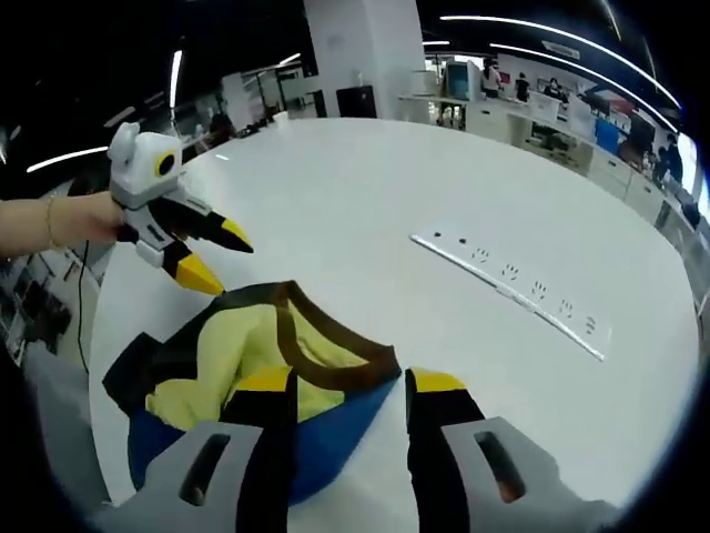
Operator: What distance separates the point at [466, 238] from the camera?
Robot: 27.2 cm
Operator: Any idea how far the table at [365, 189] is from the white power strip at [510, 293]?
Robot: 29.1 cm
Operator: Depth reading at the white power strip at [510, 293]?
Robot: 20.4 cm
Operator: If I'm looking through this camera, how far away is the table at [365, 189]?
Robot: 39.7 cm
Operator: Work out whether the point at [356, 187] or the point at [393, 244] is the more distant one.
Robot: The point at [356, 187]
Operator: What's the range from the camera to the point at [301, 339]?
Robot: 20.4 cm
